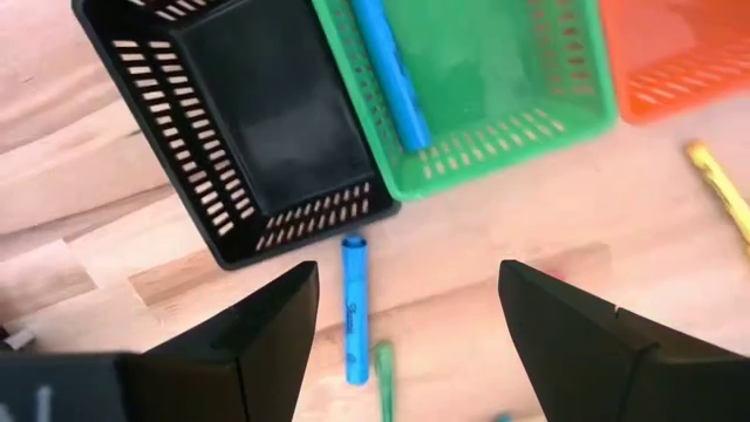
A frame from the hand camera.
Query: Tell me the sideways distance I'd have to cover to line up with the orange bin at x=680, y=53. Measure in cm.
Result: 15.9 centimetres to the right.
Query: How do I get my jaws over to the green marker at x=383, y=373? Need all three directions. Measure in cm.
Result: Roughly 0.6 centimetres to the left, 16.7 centimetres down and 14.4 centimetres forward.
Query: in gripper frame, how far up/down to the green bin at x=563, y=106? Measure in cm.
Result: The up/down offset of the green bin at x=563, y=106 from the tool axis, in gripper coordinates, is 4.1 centimetres up.
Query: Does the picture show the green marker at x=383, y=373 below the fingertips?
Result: Yes.
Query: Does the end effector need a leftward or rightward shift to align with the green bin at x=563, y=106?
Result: Should be right.
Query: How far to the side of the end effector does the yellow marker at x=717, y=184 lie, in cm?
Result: Approximately 19.9 centimetres to the right.
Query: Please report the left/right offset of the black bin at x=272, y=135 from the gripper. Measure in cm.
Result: About 7.9 centimetres to the left.
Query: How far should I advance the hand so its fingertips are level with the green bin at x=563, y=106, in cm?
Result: 11.7 centimetres in the pointing direction.
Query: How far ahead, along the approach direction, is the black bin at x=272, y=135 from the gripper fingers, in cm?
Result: Around 15.0 centimetres to go.
